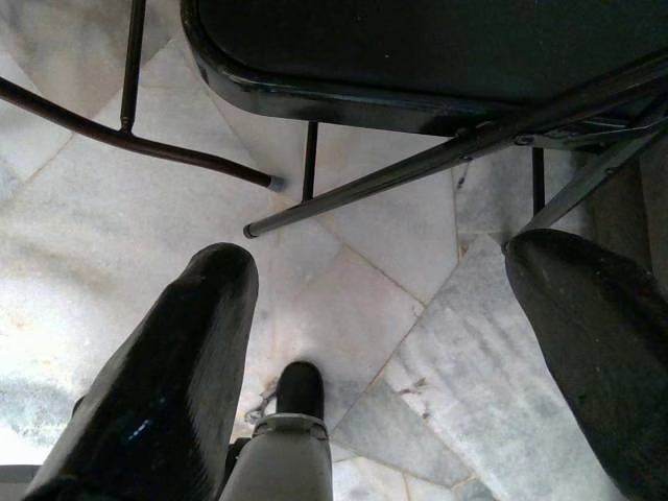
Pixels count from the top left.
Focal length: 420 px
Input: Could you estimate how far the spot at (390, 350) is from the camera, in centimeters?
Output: About 66.1 cm from the camera.
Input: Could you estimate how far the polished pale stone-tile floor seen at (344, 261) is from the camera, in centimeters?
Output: About 67.8 cm from the camera.
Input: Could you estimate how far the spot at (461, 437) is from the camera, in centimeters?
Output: About 64.7 cm from the camera.
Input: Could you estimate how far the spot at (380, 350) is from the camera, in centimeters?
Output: About 66.0 cm from the camera.
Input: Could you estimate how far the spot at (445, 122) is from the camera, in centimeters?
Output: About 27.4 cm from the camera.
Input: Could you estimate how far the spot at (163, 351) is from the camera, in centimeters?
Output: About 6.1 cm from the camera.
